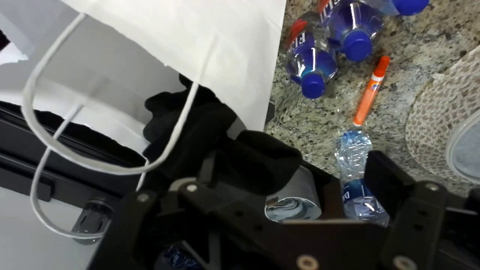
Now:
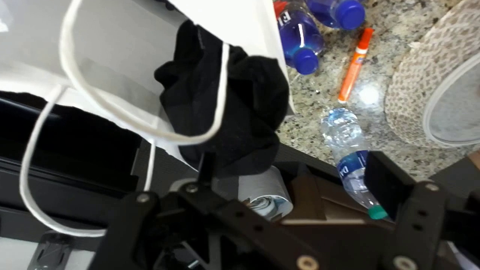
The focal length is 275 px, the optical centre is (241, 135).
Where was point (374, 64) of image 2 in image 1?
[393, 91]
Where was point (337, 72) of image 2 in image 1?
[352, 95]
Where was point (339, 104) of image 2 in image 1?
[355, 126]
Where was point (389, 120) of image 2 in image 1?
[409, 147]
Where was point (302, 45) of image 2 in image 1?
[313, 69]
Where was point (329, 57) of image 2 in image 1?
[344, 80]
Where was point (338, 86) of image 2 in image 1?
[353, 108]
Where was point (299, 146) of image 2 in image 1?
[313, 161]
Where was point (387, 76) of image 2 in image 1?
[408, 104]
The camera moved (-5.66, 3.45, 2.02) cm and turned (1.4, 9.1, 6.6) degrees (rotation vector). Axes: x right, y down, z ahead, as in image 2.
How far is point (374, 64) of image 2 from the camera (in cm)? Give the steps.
In image 1: (393, 91)
Lens distortion: small
Without the rotation = (393, 91) rotated by (-1.4, -9.1, -6.6) degrees = (335, 87)
Disparity in x = 335 - 374 = -39 px
Pixels from centre = 335 - 241 = 94 px
Depth = (focal length * move right - pixels from centre * move ahead) / disparity = (275 * (-5.66) - 94 * 2.02) / (-39) = (-1556.5 - 189.88) / (-39) = -1746.38 / (-39) = 44.8 cm
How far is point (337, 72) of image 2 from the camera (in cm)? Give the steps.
In image 1: (352, 95)
Lens distortion: small
Without the rotation = (352, 95) rotated by (-1.4, -9.1, -6.6) degrees = (299, 94)
Disparity in x = 299 - 337 = -38 px
Pixels from centre = 299 - 241 = 58 px
Depth = (focal length * move right - pixels from centre * move ahead) / disparity = (275 * (-5.66) - 58 * 2.02) / (-38) = (-1556.5 - 117.16) / (-38) = -1673.66 / (-38) = 44.0 cm
